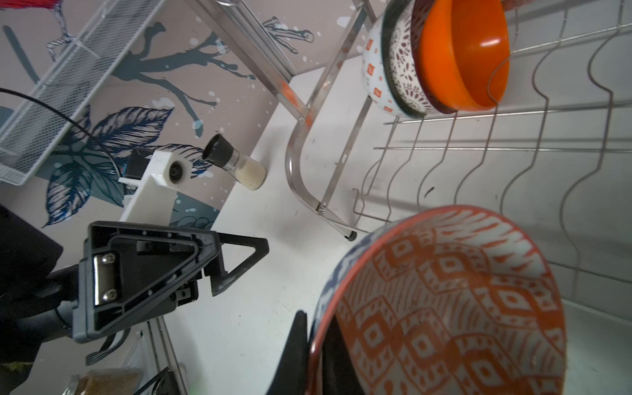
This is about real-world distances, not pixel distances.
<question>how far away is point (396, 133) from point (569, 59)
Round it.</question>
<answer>Point (569, 59) and point (396, 133) sit about 19 cm from each other.</answer>
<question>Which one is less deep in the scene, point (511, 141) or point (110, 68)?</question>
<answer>Measured from the camera, the closer of point (511, 141) and point (110, 68) is point (511, 141).</answer>
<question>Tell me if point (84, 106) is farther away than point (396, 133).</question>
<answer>Yes</answer>
